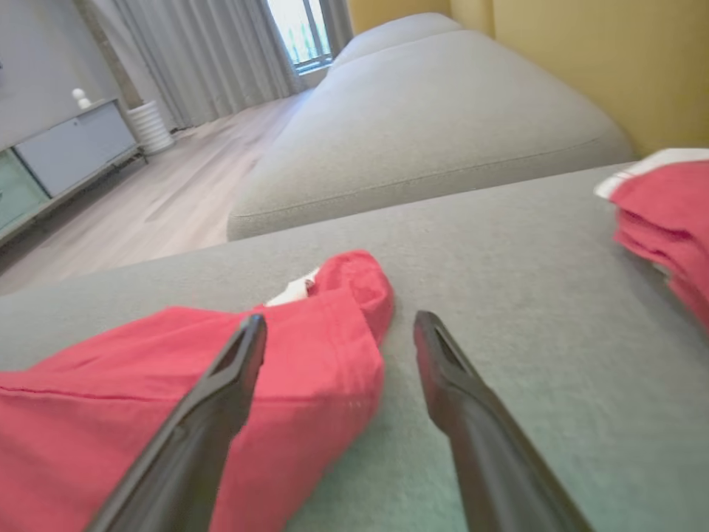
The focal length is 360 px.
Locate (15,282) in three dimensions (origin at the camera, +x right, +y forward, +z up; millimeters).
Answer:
(-1553, 1537, -71)

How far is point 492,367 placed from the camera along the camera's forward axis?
6.15 inches

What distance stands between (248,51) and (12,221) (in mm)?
2390

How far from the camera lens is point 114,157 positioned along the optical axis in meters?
2.44

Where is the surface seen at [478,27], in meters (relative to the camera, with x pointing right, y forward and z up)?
(0.440, 1.370, 0.850)

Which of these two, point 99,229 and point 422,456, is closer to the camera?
point 422,456

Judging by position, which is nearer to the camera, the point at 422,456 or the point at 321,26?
the point at 422,456

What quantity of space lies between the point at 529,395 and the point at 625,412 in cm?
3.2

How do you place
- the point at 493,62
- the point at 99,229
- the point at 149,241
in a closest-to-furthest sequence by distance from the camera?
the point at 493,62 < the point at 149,241 < the point at 99,229

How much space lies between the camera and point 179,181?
2.08 metres

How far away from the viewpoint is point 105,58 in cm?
277.2

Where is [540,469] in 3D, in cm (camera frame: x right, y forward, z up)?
(3.1, 5.8, -3.4)

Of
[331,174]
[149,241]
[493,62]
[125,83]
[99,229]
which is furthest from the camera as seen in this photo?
[125,83]

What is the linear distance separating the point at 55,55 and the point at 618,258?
3511mm

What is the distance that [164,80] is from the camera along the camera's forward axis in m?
3.42

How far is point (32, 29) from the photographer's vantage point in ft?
7.63

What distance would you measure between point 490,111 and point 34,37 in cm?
325.4

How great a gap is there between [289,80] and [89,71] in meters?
1.59

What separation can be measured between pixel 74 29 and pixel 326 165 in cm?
337.8

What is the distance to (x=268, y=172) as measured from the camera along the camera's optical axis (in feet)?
1.84

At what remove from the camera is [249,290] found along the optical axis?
0.832ft

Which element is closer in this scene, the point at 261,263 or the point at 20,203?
the point at 261,263

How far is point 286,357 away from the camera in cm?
15.4
